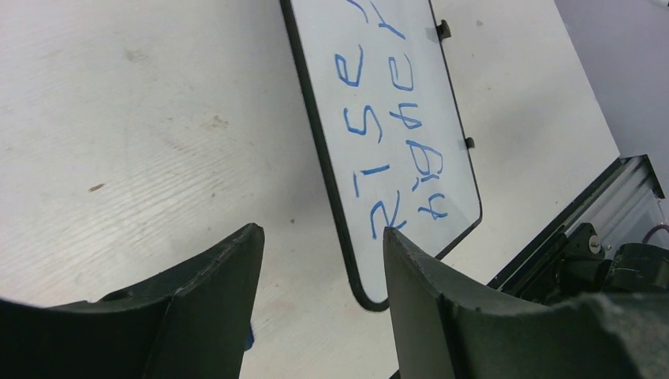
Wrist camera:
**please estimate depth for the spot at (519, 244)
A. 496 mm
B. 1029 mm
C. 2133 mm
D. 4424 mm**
A

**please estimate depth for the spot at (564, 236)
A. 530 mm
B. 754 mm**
A

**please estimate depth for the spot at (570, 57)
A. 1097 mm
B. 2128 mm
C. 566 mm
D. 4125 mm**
C

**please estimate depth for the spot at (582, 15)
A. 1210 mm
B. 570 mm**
B

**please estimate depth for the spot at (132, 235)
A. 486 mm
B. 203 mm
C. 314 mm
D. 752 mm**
C

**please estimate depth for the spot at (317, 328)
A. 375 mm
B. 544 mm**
A

